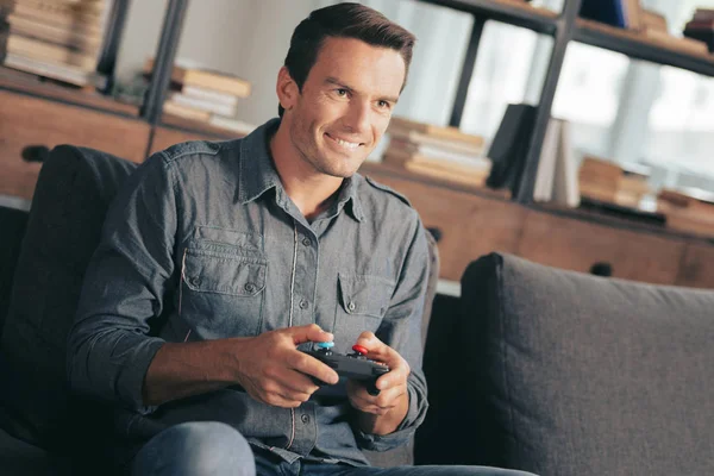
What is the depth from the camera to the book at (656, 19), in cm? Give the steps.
Edges: (642, 17), (667, 22)
True size parallel to the image plane ≈ 7.7 cm
Size in the image = √((667 - 642)² + (22 - 17)²) = 25 px
Focal length ≈ 940 px
Depth = focal length · true size / size in the image = 940 · 7.7 / 25 = 289.5 cm
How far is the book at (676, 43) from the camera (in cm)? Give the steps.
Edges: (645, 35), (707, 49)
True size parallel to the image plane ≈ 18.9 cm
Size in the image = √((707 - 645)² + (49 - 35)²) = 64 px
Depth = focal length · true size / size in the image = 940 · 18.9 / 64 = 277.6 cm
